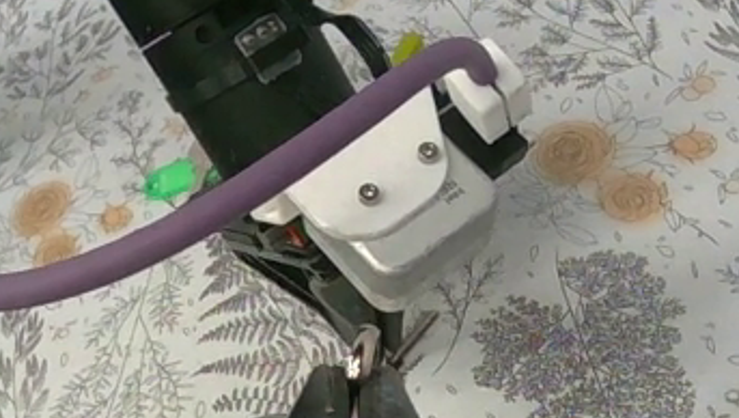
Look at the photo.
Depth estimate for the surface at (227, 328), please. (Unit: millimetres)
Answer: That's 448 mm.
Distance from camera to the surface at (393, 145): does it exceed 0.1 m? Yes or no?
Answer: Yes.
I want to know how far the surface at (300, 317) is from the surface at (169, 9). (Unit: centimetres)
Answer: That's roughly 18.9 cm.
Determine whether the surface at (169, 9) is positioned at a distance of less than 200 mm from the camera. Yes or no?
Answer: No.
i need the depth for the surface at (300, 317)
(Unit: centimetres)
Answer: 43.9 cm or so.
